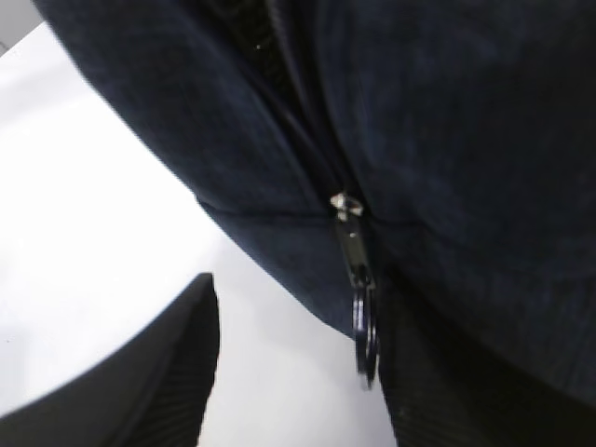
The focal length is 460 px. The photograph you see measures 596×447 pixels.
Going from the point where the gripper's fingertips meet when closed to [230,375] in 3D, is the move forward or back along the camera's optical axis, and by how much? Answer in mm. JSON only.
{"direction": "forward", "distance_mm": 67}

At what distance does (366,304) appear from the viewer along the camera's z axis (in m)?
0.12

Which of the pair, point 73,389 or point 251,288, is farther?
point 251,288

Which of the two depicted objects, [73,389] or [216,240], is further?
[216,240]

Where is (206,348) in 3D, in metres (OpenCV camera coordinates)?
(-0.021, 0.032, 0.104)

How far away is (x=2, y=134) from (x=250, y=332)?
33.5 cm

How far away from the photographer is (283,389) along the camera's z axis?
6.91 inches

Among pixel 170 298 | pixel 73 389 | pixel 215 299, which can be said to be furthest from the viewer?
pixel 170 298

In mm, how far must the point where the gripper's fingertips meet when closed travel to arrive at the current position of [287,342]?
72

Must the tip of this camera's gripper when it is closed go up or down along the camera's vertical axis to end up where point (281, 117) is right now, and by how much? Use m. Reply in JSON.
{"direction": "up", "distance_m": 0.042}

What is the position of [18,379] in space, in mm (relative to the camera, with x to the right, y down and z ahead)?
(-142, 88, 233)

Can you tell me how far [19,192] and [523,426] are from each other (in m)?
0.36

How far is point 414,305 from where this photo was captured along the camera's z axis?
96 mm

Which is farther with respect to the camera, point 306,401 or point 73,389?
point 306,401

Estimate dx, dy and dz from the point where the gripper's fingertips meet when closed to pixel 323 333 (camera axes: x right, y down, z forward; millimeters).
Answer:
(11, 25, 61)

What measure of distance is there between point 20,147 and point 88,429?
0.38 metres

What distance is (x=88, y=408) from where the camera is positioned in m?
0.06

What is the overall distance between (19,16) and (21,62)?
38.2 centimetres

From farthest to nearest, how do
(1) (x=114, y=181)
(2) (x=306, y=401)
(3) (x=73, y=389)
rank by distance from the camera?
(1) (x=114, y=181) > (2) (x=306, y=401) > (3) (x=73, y=389)

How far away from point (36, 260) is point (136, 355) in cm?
24.4

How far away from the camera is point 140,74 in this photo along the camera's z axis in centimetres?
7.8

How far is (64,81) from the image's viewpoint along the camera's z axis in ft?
1.34

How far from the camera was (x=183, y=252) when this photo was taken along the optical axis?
0.770ft

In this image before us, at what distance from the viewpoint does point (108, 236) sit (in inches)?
10.50

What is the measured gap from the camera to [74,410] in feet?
0.21

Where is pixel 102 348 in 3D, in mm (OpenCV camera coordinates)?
(-95, 69, 222)

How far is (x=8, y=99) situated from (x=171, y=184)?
278 mm
